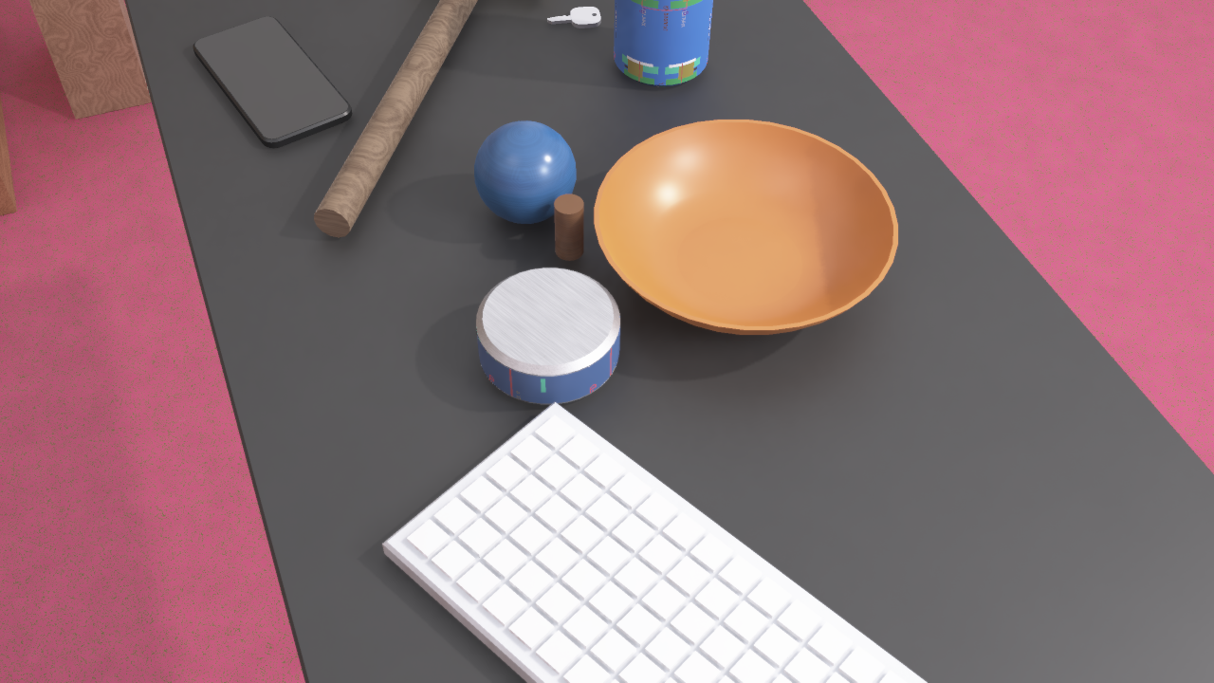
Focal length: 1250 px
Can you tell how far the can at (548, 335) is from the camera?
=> That's 0.72 m.
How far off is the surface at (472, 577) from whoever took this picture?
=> Approximately 0.64 m.
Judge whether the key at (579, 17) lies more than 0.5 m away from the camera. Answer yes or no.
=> Yes
